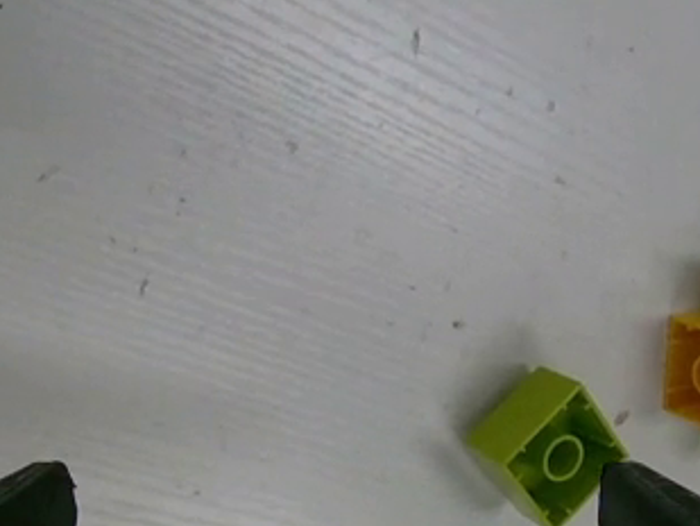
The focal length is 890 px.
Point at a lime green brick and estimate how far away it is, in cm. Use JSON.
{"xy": [547, 445], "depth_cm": 23.8}
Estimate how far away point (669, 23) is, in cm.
24.3
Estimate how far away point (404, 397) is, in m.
0.239
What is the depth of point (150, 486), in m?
0.215
